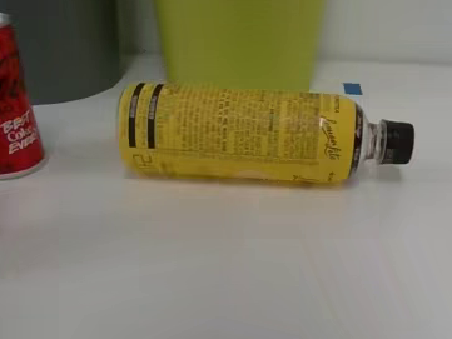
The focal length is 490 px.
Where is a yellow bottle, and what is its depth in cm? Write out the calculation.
Location: (261, 134)
Edge pixels: (119, 127), (414, 146)
Size in the image = √((414 − 119)² + (146 − 127)²) = 296 px
Real size ≈ 20.4 cm
Depth = focal length × real size / size in the image = 490 × 20.4 / 296 = 33.8 cm
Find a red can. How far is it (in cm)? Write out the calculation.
Location: (5, 110)
Edge pixels: (11, 25), (11, 175)
Size in the image = 175 − 25 = 150 px
Real size ≈ 10.2 cm
Depth = focal length × real size / size in the image = 490 × 10.2 / 150 = 33.3 cm
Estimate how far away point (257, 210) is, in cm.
33.7
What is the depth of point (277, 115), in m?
0.329
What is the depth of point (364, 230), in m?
0.322
